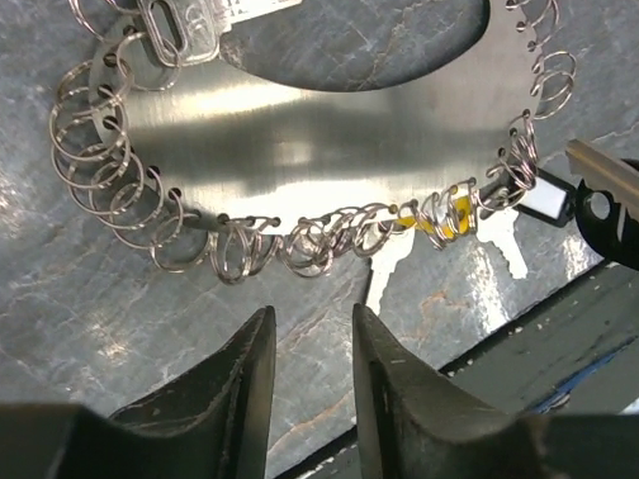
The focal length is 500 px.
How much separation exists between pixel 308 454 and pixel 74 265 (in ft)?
0.44

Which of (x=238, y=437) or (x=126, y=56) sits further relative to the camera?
(x=126, y=56)

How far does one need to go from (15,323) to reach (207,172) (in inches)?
3.10

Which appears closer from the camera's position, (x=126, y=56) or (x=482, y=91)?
(x=126, y=56)

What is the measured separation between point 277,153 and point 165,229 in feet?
0.15

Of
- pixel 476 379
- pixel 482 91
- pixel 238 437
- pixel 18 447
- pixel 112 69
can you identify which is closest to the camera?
pixel 18 447

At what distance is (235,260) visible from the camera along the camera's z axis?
7.17 inches

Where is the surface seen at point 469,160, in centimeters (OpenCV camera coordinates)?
(6.4, -3.4, 21.2)

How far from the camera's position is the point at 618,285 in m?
0.28

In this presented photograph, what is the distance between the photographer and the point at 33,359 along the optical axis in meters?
0.16

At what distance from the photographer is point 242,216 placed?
178 mm

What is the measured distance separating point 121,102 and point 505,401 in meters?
0.24

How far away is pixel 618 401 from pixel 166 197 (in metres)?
0.31

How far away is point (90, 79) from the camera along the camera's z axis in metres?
0.15

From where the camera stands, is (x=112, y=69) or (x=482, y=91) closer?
(x=112, y=69)

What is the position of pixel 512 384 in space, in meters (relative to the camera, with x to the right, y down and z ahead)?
(0.105, 0.079, 0.268)

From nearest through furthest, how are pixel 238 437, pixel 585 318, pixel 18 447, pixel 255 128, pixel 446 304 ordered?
pixel 18 447 < pixel 238 437 < pixel 255 128 < pixel 446 304 < pixel 585 318

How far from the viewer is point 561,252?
255 mm

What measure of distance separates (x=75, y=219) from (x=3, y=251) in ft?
0.07

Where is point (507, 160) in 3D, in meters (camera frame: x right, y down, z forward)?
(0.083, -0.035, 0.220)

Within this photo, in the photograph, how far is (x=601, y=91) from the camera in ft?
0.76

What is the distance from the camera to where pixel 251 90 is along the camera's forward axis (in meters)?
0.17

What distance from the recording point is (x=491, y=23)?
0.643 feet
